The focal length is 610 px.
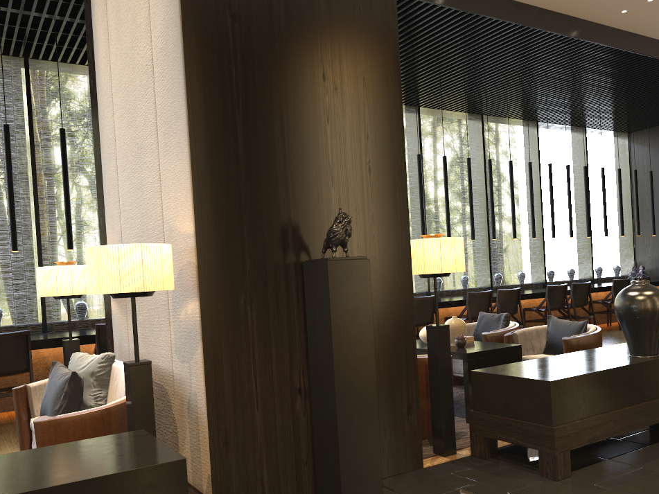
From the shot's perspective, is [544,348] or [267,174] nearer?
[267,174]

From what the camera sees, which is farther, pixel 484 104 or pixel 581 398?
pixel 484 104

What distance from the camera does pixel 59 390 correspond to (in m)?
3.52

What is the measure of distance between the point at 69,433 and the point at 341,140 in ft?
6.48

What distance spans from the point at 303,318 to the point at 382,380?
0.61m

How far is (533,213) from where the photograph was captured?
1019 centimetres

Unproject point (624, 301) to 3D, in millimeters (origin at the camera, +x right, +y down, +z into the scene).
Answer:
(1801, 330, 3722)

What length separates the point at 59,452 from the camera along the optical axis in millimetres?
2298

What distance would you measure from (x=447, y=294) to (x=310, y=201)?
26.1ft

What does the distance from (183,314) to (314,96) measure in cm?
131

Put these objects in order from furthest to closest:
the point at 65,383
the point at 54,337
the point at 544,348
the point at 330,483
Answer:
the point at 54,337 > the point at 544,348 > the point at 65,383 > the point at 330,483

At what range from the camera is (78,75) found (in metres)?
7.81

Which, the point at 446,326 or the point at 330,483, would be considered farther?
the point at 446,326

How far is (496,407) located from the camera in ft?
11.3

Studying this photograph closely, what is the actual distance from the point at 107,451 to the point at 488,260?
9.76 m

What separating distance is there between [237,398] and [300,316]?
20.2 inches

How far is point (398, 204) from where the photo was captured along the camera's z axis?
3.47 m

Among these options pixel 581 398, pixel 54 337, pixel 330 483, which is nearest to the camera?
pixel 330 483

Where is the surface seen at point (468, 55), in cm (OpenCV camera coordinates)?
(185, -253, 831)

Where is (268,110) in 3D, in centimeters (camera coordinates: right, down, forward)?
(-30, -67, 309)

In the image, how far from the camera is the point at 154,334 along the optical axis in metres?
3.58

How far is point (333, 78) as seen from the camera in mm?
3302

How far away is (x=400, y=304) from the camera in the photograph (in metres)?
3.43
